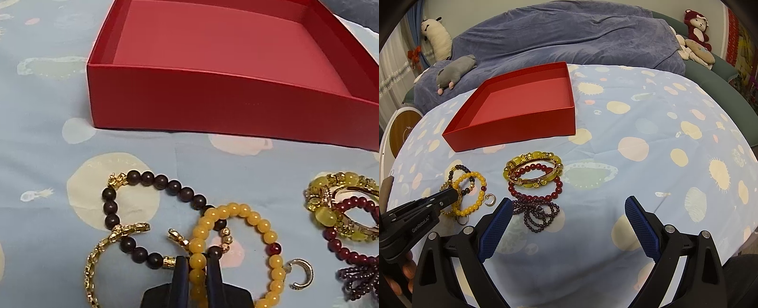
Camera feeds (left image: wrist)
Does pixel (297, 96) appear closer to the camera than the small crescent charm at (301, 275) in this picture? Return a boolean.
False
Depth reading at the red box at (242, 105)?
17.4 cm
Please compare pixel (81, 163) and pixel (269, 59) and say which is nearer to the camera.
Pixel (81, 163)
Can you estimate how far pixel (297, 96) is from the red box at (242, 105)?
3.5 cm
Which is closer to the camera if you compare pixel (176, 13) and pixel (325, 118)?
Pixel (325, 118)
What's the distance from my viewpoint to pixel (334, 105)?
17.3 cm
Along the viewing direction, how far away is pixel (282, 106)?
17.5 cm
